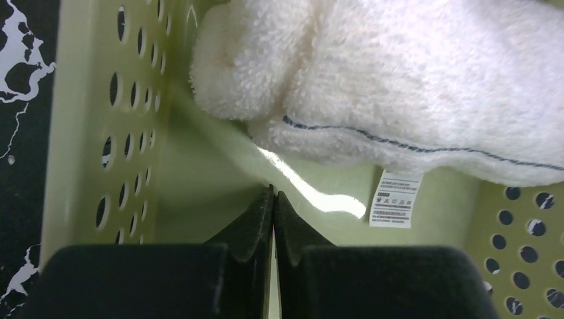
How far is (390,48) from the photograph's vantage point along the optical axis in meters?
0.076

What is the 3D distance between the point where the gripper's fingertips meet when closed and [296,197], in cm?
1.3

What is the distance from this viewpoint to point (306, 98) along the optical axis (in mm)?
84

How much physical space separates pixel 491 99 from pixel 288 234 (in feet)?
0.250

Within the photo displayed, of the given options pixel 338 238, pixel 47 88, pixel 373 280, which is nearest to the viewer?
pixel 373 280

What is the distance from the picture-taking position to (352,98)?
0.083m

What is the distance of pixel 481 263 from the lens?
176 millimetres

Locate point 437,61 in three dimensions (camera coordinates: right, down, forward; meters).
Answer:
(0.045, -0.028, 0.080)

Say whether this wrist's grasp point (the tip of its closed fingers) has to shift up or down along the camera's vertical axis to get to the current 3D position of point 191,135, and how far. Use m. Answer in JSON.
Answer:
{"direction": "up", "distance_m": 0.032}

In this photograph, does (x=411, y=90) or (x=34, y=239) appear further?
(x=34, y=239)

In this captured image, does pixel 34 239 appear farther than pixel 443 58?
Yes

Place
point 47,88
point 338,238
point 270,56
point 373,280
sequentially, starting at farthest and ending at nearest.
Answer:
point 338,238, point 47,88, point 270,56, point 373,280

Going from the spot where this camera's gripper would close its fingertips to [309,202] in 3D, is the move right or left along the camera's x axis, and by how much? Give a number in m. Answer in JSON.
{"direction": "right", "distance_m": 0.020}

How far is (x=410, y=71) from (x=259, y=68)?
4.3 cm

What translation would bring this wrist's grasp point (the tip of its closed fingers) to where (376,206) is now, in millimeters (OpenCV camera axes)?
(59, 7, 16)

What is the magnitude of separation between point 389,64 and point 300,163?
8.0 cm

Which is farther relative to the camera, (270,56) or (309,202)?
(309,202)

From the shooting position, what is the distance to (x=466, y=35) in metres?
0.082

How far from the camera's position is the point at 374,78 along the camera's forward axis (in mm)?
80

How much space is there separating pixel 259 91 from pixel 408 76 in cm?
4.3

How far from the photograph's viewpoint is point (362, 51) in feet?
0.249

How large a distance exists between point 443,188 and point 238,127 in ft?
0.421

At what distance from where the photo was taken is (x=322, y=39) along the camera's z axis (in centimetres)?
7.5

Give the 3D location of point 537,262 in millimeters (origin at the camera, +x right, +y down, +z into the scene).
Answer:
(137, 53, 150)

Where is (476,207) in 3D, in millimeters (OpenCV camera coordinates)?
(127, 28, 181)

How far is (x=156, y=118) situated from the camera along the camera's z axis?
118 mm

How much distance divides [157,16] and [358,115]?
0.080m
